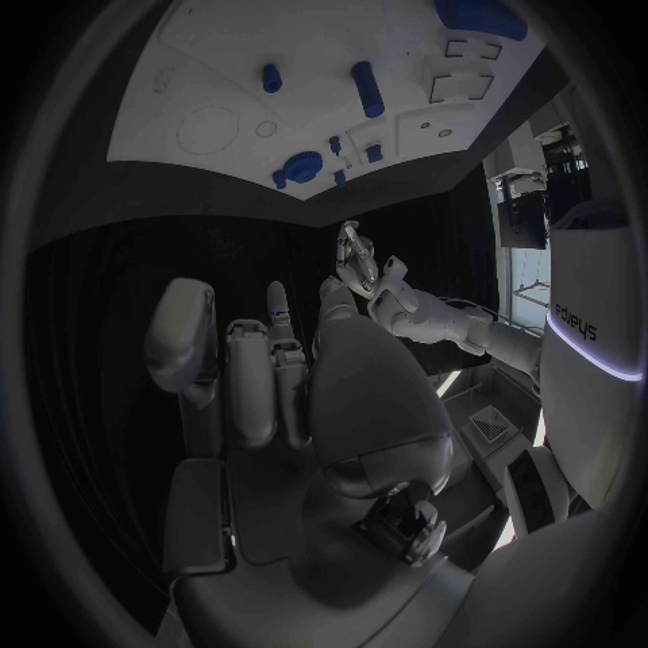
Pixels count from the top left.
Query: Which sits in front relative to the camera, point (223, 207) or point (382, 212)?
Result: point (223, 207)
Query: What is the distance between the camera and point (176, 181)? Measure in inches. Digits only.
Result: 6.3
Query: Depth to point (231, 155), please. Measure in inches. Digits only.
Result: 6.6
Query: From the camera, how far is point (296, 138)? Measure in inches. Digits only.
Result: 7.1
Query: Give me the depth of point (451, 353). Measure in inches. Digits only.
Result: 46.9
